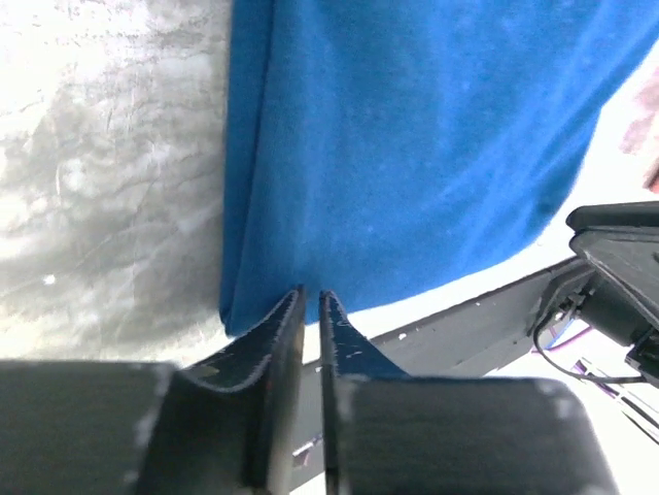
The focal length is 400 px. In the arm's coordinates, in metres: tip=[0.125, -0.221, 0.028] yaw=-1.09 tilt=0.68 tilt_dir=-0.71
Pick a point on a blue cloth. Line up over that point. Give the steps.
Blue cloth: at (408, 138)
Where the gripper would land: (300, 287)
Offset right in the image ~ 0.048 m
Offset up in the image ~ 0.048 m
Image right, in the arm's axes = (cos(yaw), sin(yaw)) = (cos(-1.09), sin(-1.09)) = (0.462, -0.887)
Image up, in the arm's axes = (-sin(yaw), cos(yaw)) = (0.887, 0.462)
Move = offset right * image right + offset up * image up = 0.048 * (0.462, -0.887) + 0.048 * (0.887, 0.462) = (0.065, -0.020) m
Target = tip + move = (0.125, -0.221) + (0.065, -0.020) = (0.190, -0.241) m
Distance to move = sqrt(0.065**2 + (-0.020)**2) = 0.068 m
Lined up before moving (within 0.02 m)? 0.068 >= 0.02, so no
